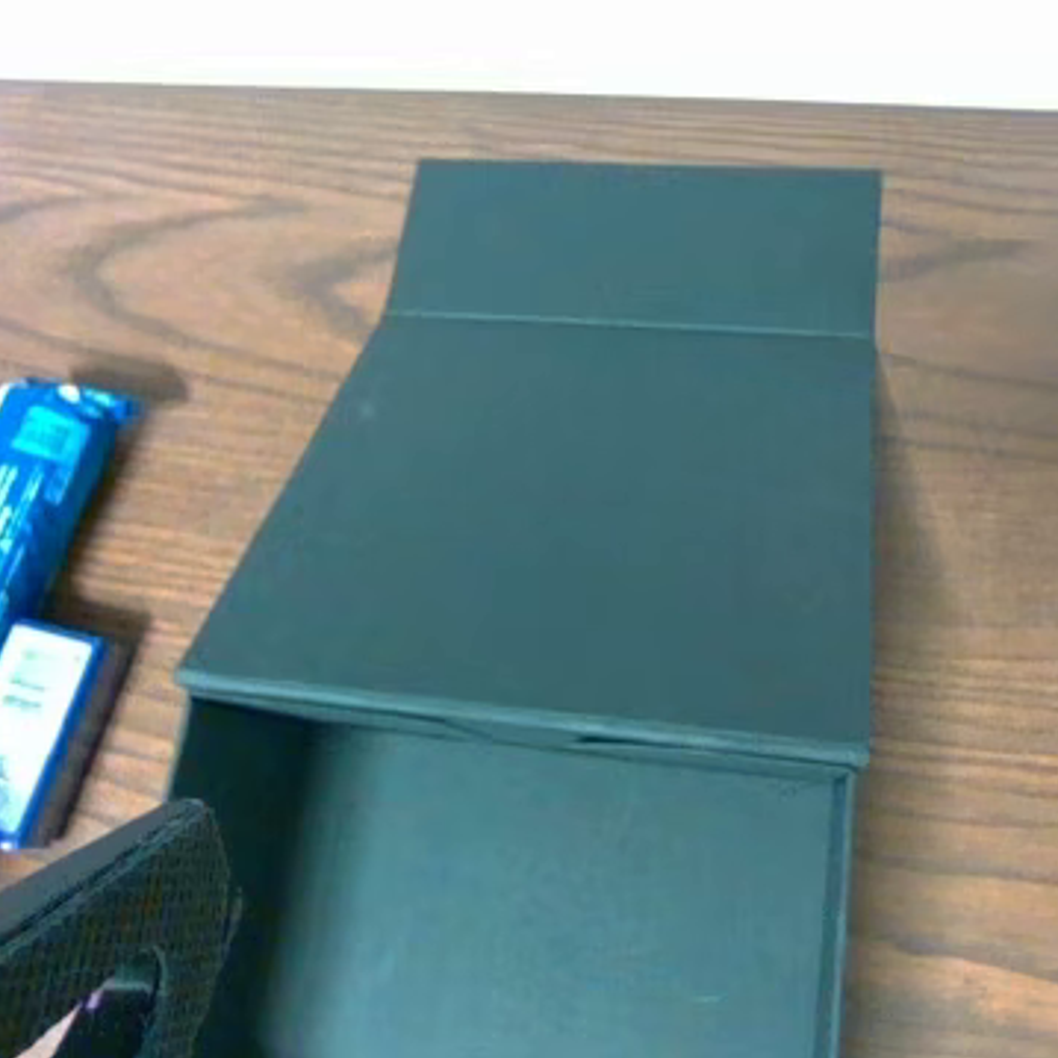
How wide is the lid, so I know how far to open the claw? The estimated width of the lid is 0.202 m.
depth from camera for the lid Relative to the camera, the lid sits at a depth of 0.332 m.
